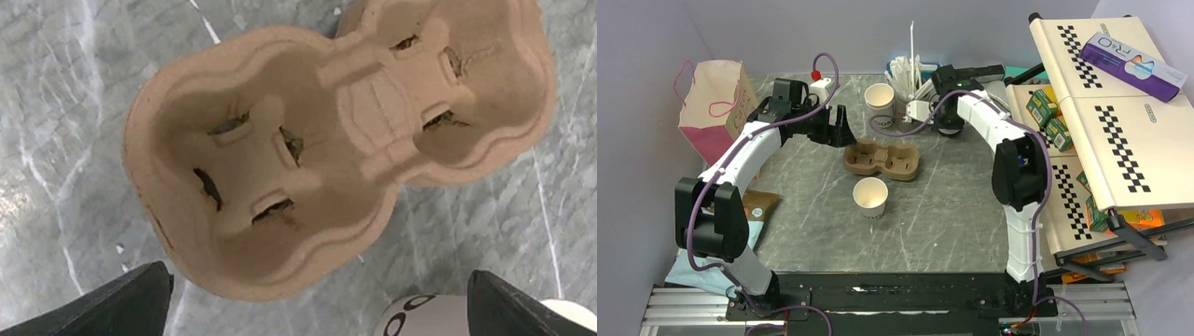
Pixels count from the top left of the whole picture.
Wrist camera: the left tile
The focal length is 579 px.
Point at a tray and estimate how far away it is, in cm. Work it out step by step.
Pixel: (341, 135)
Endpoints: (308, 30), (387, 224)
Apparent size = sqrt((387 - 308)^2 + (224 - 30)^2) = 209 px
Physical size: about 9.1 cm
Depth = focal length * physical size / apparent size = 579 * 9.1 / 209 = 25.2 cm
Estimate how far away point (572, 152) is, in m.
0.40
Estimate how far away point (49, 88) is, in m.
0.27
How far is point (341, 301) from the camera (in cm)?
33.0
